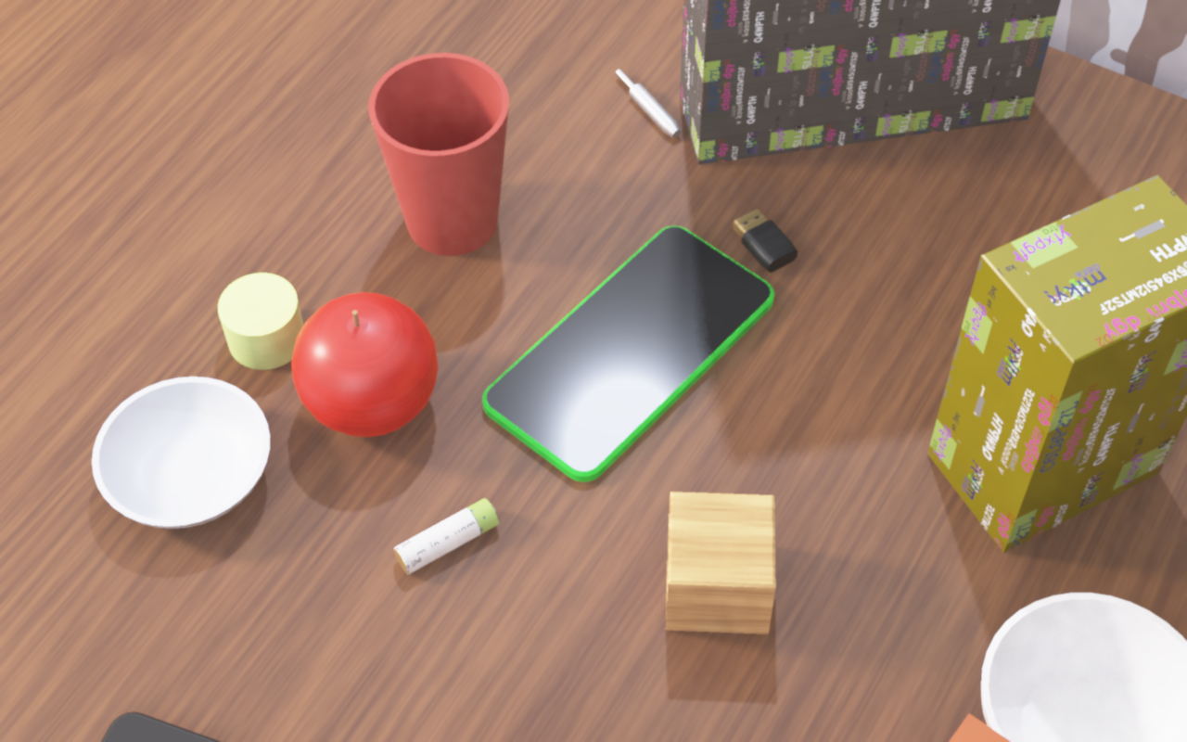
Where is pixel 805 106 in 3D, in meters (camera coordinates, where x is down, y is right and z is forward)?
(-0.144, 0.115, 0.958)

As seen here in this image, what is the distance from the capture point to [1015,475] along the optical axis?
2.611ft

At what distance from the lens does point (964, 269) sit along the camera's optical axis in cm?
93.9

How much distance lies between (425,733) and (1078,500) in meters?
0.324

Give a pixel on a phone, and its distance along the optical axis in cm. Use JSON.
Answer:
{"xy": [627, 352], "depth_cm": 89.9}

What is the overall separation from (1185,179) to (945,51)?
0.156 m

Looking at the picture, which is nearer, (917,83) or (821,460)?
(821,460)

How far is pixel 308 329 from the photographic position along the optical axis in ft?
2.788

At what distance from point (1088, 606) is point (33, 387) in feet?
1.731

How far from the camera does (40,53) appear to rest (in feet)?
3.406

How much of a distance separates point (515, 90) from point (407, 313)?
0.705ft

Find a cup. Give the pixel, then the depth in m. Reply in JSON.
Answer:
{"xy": [440, 120], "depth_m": 0.936}

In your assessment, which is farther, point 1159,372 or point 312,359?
point 312,359

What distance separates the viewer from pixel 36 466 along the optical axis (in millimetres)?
874

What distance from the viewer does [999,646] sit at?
77.3cm

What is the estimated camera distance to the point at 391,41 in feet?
3.415

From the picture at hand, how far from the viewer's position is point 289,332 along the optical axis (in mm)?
893

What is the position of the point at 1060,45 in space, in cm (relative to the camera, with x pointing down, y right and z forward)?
(-22.1, 31.7, 119.9)

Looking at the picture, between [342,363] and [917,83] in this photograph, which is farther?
[917,83]
